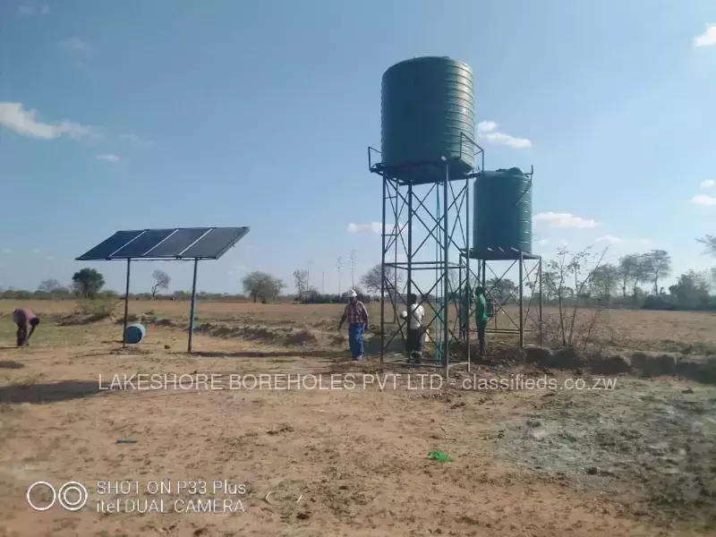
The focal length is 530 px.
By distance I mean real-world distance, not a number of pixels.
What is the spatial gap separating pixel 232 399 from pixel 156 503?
4.16m

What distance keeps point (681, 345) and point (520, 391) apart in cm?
730

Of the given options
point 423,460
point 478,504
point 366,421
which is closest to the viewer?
point 478,504

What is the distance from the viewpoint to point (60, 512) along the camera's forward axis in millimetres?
4512

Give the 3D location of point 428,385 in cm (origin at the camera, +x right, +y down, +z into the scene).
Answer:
(136, 226, 1031)

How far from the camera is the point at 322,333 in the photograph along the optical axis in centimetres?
1869

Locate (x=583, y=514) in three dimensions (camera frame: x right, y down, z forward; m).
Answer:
(1.92, 2.09, 4.53)

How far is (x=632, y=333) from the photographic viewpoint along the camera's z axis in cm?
2014

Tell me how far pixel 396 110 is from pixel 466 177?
7.34ft

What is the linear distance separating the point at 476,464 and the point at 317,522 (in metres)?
2.17

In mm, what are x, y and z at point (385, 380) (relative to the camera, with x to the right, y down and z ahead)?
(550, 2263, 10727)

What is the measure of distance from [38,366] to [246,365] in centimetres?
454

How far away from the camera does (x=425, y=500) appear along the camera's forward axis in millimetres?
4797

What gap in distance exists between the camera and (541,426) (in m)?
7.14

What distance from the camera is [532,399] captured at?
29.6 ft

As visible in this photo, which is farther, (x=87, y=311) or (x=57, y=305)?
(x=57, y=305)

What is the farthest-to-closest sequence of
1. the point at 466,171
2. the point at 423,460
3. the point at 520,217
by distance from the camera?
the point at 520,217 → the point at 466,171 → the point at 423,460

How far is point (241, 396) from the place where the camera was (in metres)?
9.08

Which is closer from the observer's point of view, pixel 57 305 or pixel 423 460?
pixel 423 460

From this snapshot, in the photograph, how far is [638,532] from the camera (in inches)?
164

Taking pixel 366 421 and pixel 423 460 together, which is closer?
pixel 423 460

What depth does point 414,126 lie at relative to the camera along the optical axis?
1148cm

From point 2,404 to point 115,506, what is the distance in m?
4.89
